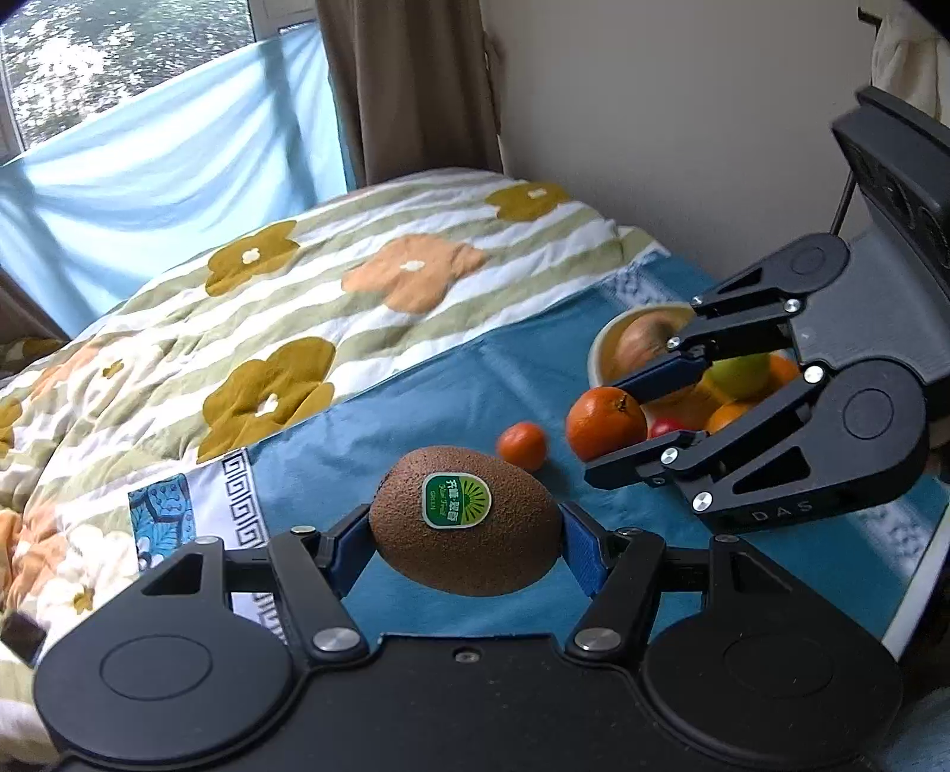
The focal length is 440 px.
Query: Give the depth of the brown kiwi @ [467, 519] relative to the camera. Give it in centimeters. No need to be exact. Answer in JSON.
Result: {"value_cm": 13}
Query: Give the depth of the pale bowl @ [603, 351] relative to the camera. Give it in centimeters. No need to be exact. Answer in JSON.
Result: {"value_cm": 35}
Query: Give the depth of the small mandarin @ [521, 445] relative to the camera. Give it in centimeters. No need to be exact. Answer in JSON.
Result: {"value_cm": 30}
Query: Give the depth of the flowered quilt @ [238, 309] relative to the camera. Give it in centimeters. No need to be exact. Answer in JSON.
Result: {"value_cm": 86}
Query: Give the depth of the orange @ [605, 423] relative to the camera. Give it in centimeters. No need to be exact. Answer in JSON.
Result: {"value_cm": 18}
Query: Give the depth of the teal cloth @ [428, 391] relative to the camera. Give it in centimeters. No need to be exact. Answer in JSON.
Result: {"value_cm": 38}
